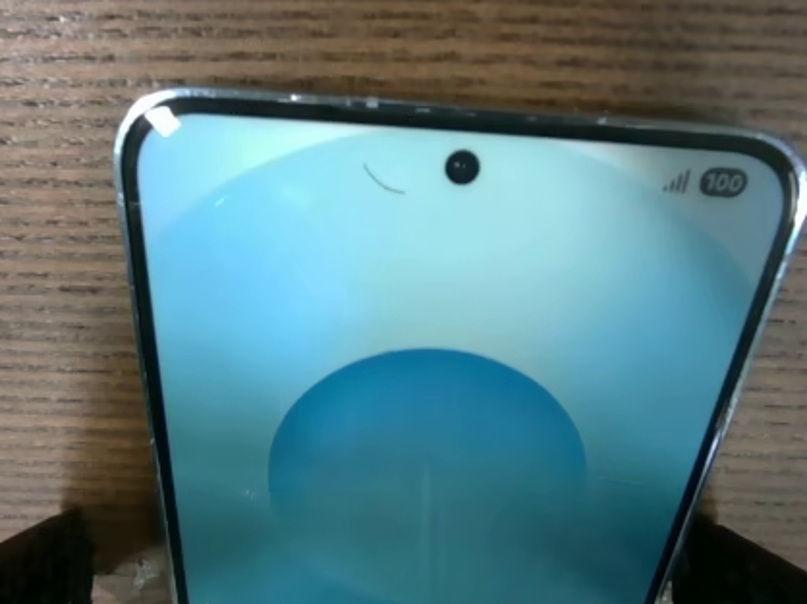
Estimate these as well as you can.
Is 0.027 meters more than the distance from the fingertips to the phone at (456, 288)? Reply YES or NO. NO
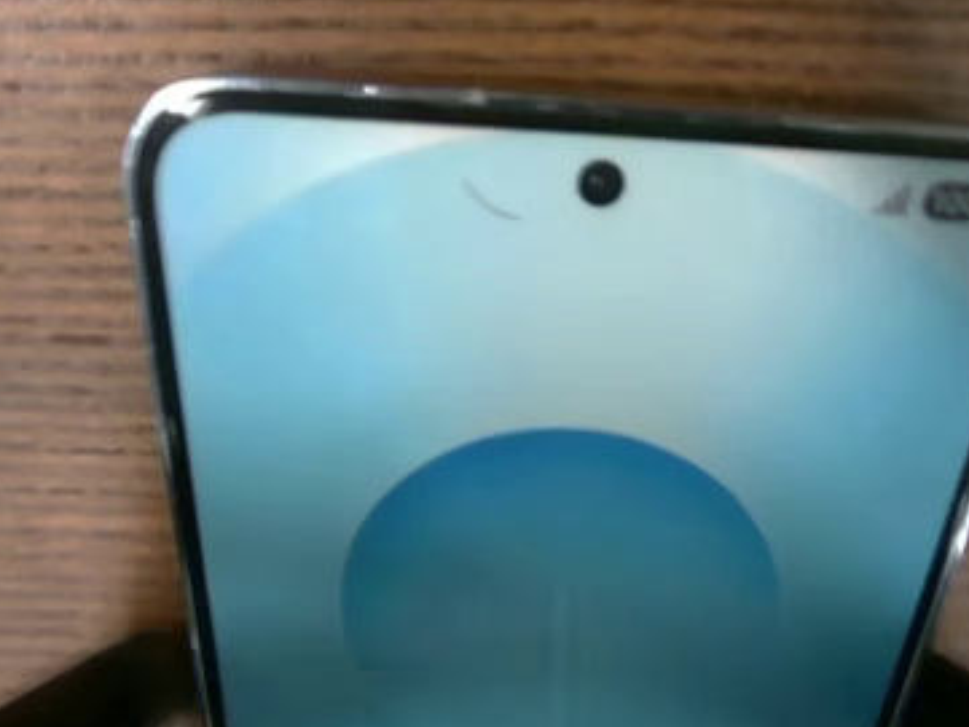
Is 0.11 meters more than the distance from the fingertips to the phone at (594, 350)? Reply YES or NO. YES
